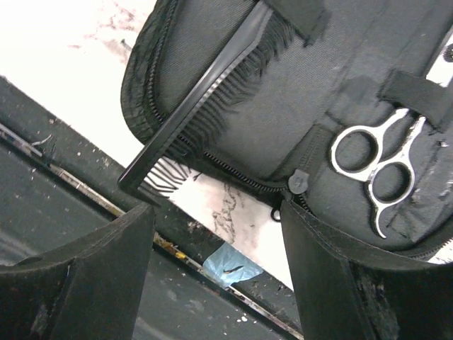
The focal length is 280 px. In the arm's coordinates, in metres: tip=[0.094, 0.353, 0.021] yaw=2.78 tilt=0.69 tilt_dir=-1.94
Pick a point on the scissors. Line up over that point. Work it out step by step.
Scissors: at (441, 71)
Going straight down, the gripper lands at: (217, 203)
Offset right in the picture ≈ 0.113 m
Offset up in the picture ≈ 0.069 m
Picture right, in the arm's axes = (cos(yaw), sin(yaw)) = (cos(2.78), sin(2.78)) = (-0.935, 0.354)
Picture up, in the arm's axes = (-sin(yaw), cos(yaw)) = (-0.354, -0.935)
Move = offset right × picture right + offset up × picture up = 0.113 × (-0.935, 0.354) + 0.069 × (-0.354, -0.935) = (-0.130, -0.025) m
New position = tip + move = (0.094, 0.353) + (-0.130, -0.025) = (-0.036, 0.328) m
Distance to move = √((-0.130)² + (-0.025)²) = 0.132 m
Lined up to begin with (within 0.02 m)? 0.132 ≥ 0.02, so no
